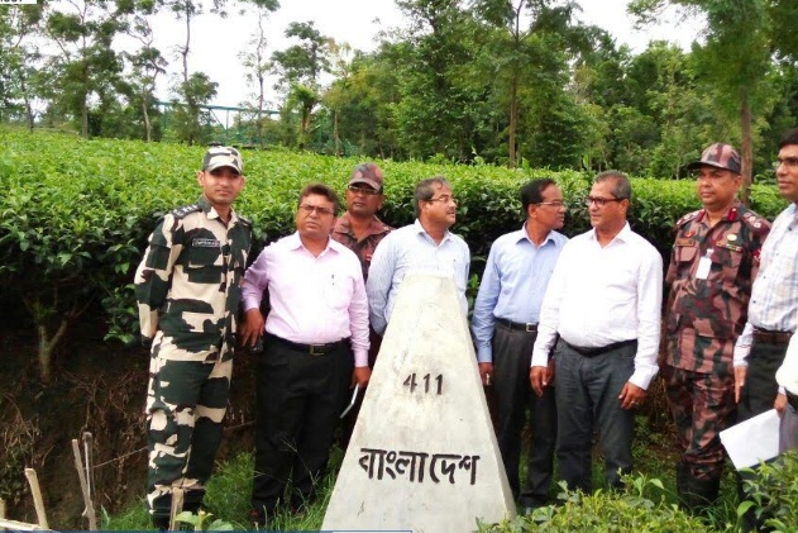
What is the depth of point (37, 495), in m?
2.847
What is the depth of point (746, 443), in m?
3.314
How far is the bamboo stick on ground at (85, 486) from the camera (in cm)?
295.2
